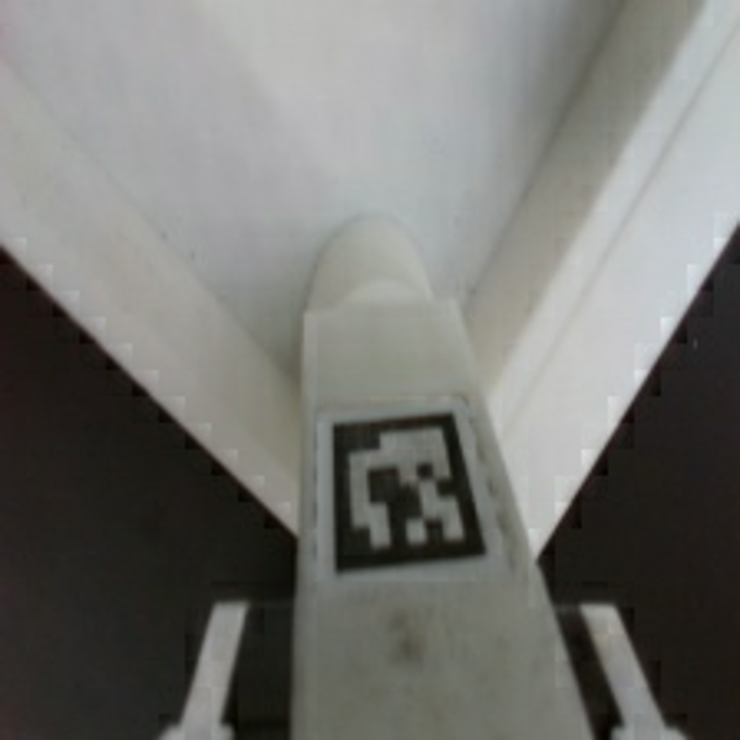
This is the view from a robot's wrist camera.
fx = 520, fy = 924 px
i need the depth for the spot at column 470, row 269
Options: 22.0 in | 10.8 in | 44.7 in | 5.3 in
5.3 in

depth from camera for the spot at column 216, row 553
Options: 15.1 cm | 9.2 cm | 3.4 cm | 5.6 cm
15.1 cm

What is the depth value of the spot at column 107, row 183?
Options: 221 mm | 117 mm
117 mm

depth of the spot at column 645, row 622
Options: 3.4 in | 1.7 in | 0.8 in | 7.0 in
7.0 in

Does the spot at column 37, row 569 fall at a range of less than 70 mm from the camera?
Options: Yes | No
No

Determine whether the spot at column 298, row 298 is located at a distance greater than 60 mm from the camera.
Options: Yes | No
Yes

